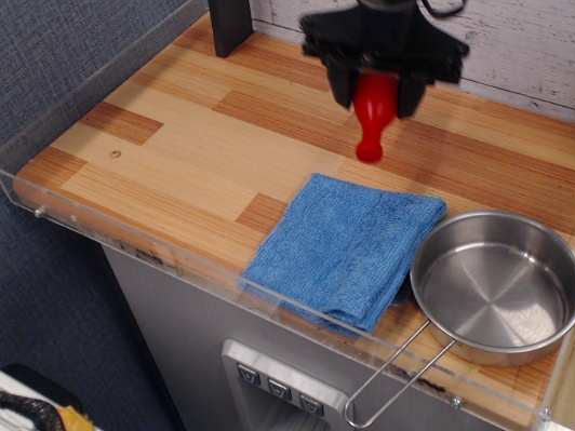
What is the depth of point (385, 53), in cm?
38.7
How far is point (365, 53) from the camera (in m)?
0.407
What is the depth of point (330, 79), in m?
0.419
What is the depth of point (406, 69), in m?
0.409
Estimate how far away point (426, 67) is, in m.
0.398
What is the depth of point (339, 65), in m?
0.404
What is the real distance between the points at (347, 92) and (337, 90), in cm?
0.7
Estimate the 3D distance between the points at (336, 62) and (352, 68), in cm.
3.5
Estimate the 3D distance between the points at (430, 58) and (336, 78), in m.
0.061
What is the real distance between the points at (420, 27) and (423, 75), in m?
0.028
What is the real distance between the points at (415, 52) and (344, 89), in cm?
6.0
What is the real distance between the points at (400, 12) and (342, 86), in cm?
8.0
